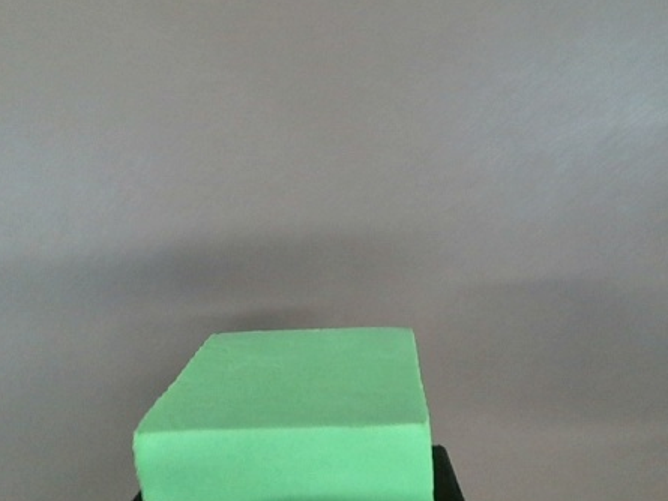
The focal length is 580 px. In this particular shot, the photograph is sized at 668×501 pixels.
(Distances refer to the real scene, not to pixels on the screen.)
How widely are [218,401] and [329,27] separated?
21.1 centimetres

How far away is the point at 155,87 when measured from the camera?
29.4 cm

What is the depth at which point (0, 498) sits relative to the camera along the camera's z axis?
32.2 centimetres

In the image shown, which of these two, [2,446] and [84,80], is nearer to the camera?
[84,80]

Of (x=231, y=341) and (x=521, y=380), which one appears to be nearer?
(x=231, y=341)

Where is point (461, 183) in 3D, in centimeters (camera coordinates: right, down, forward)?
(6.2, -3.2, 28.2)

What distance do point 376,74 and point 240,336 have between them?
0.162 metres

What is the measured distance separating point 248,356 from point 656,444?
0.231 metres

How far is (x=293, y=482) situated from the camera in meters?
0.113

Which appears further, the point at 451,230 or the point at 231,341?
the point at 451,230

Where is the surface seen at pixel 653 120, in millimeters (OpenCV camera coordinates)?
(151, -61, 271)

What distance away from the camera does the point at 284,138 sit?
0.949ft

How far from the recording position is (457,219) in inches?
11.17

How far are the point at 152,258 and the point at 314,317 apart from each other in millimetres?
89

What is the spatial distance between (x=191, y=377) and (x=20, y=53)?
23.9 cm

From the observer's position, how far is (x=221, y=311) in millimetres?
300

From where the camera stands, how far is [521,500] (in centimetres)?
29.1

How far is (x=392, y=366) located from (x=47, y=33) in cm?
26.4

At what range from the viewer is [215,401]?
128mm

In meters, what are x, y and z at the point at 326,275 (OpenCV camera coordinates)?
(-0.004, 0.013, 0.293)

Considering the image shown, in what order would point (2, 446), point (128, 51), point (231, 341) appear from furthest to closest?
point (2, 446) → point (128, 51) → point (231, 341)

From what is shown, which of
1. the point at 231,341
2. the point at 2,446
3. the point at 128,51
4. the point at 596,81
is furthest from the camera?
the point at 2,446

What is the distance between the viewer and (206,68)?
29.1 cm
